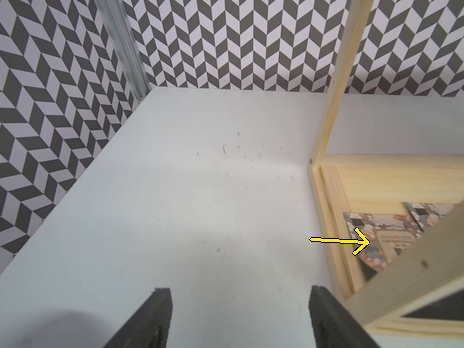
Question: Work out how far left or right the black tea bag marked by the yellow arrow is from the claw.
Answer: 5.4 inches to the right.

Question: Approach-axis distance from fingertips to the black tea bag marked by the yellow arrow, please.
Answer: 3.9 inches.

